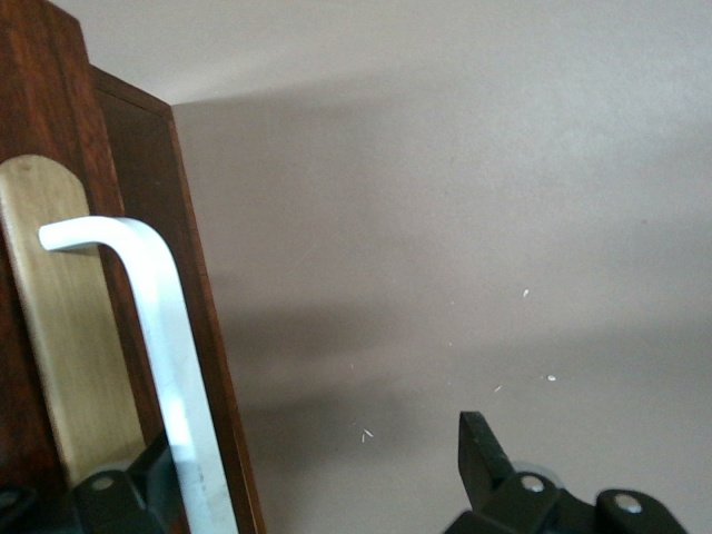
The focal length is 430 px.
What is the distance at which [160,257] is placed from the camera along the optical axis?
12.0 centimetres

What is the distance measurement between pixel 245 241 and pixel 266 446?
14.1cm

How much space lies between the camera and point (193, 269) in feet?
0.888

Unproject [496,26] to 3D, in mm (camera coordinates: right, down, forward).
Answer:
(80, -143, 249)

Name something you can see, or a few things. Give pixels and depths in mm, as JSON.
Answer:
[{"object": "handle", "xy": [157, 323], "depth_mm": 116}]

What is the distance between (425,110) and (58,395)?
22.9 centimetres

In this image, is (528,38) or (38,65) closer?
(38,65)

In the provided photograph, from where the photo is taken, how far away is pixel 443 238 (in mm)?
265

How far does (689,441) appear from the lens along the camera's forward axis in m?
0.253

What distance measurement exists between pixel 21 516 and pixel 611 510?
13.0cm

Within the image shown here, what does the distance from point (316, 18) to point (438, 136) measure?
10.5 centimetres

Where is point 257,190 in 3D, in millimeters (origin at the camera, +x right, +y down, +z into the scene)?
(-66, -52, 279)

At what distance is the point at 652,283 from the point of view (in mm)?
249

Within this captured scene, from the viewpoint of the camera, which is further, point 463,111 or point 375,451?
point 375,451

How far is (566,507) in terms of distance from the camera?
100mm

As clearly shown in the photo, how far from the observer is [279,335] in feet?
0.937

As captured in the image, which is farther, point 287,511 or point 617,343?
point 287,511

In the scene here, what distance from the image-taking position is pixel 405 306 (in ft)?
0.892
